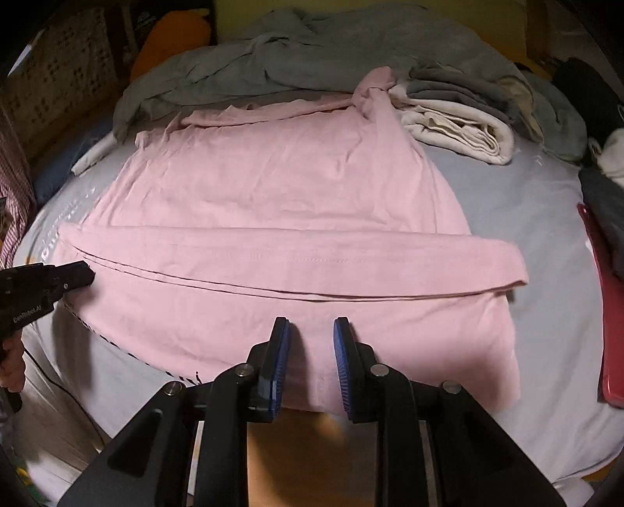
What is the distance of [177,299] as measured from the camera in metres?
0.139

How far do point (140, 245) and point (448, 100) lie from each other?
363 mm

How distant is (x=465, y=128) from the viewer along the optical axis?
0.676 ft

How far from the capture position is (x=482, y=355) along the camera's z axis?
93 mm

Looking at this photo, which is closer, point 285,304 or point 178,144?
point 285,304

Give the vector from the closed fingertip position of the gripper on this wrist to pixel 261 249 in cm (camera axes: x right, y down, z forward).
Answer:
(-3.1, -4.5, 1.2)

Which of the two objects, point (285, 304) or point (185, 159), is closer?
point (285, 304)

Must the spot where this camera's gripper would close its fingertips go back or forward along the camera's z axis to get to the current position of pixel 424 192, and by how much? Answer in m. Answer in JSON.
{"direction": "forward", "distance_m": 0.027}

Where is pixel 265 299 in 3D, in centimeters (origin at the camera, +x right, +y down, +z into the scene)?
(-2.6, 2.0, 13.2)

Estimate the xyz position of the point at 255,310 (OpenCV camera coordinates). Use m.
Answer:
(-0.032, 0.026, 0.129)

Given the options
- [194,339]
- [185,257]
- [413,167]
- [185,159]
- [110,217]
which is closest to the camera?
[194,339]

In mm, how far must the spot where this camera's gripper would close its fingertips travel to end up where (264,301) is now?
32

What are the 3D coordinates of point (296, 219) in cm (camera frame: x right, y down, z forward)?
(-1.1, -3.0, 16.4)

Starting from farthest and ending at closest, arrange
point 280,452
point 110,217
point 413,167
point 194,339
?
point 110,217, point 413,167, point 194,339, point 280,452

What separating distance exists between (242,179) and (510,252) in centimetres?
22.5

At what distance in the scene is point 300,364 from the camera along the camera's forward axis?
0.111 metres

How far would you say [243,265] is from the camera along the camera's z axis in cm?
14.0

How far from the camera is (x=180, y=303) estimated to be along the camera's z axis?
0.137m

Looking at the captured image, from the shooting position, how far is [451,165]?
202mm

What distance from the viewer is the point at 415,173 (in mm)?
170

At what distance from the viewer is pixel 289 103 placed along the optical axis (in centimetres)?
31.5

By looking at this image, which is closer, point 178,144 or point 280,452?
point 280,452

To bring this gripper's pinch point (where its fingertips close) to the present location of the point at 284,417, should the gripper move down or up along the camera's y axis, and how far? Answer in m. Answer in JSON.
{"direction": "down", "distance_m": 0.041}

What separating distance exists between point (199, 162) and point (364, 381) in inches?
11.56

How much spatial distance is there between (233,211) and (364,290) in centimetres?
12.1

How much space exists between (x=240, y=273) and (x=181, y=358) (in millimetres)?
63

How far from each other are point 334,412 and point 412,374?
0.041 m
